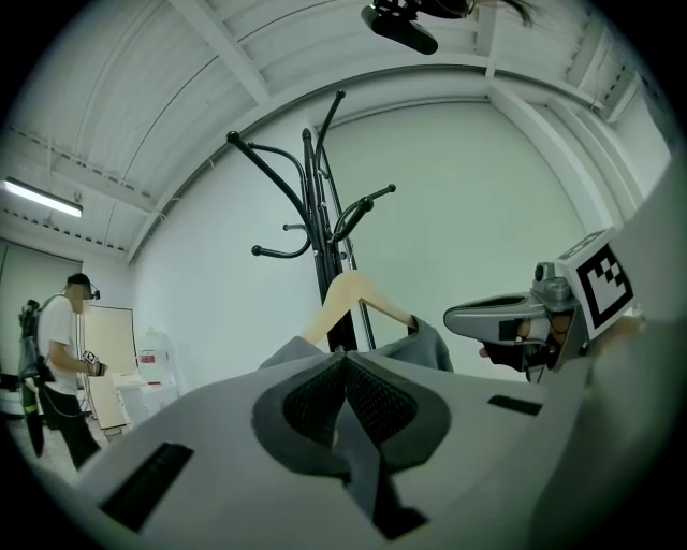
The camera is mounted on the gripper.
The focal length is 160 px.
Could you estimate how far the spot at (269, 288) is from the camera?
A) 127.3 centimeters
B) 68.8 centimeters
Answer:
B)
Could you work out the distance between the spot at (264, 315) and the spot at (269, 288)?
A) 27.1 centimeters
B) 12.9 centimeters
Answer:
B)
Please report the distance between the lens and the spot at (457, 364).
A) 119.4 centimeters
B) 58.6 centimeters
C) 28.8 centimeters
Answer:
B)
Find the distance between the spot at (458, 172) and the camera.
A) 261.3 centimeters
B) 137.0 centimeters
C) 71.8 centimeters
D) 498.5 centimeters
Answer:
C)
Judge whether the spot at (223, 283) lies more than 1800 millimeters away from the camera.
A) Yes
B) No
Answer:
B)
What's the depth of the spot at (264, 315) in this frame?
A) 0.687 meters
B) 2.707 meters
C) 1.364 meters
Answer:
A)
